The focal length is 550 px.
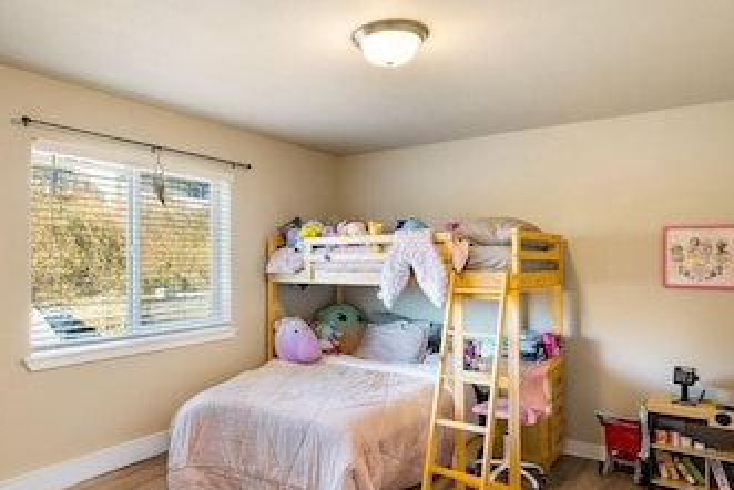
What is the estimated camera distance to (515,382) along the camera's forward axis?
3033 mm

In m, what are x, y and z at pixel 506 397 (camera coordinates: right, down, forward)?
(0.82, 0.94, 3.43)

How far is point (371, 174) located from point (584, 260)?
1918 mm

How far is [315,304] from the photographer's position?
484 centimetres

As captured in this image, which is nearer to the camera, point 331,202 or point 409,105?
point 409,105

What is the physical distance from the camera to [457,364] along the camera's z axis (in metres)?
3.12

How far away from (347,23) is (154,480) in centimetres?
271

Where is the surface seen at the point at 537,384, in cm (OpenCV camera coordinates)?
(99, 84, 339)

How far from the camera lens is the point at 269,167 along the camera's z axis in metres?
4.38

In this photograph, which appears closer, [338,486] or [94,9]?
[94,9]

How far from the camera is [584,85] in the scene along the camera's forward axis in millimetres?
3235

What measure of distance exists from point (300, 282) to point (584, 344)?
6.87 feet

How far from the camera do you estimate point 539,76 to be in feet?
10.1

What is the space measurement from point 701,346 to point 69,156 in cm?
398

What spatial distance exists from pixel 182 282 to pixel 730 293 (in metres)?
3.48

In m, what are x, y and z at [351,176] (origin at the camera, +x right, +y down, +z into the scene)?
(-0.18, -0.62, 5.09)

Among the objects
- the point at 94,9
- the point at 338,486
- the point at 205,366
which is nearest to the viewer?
the point at 94,9

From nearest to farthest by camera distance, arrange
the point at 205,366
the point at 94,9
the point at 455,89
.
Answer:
1. the point at 94,9
2. the point at 455,89
3. the point at 205,366

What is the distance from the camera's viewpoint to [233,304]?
4.05 m

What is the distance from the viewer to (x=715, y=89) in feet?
11.2

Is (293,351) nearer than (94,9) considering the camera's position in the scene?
No

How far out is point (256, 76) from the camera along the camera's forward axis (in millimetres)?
2932

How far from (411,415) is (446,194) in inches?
79.2
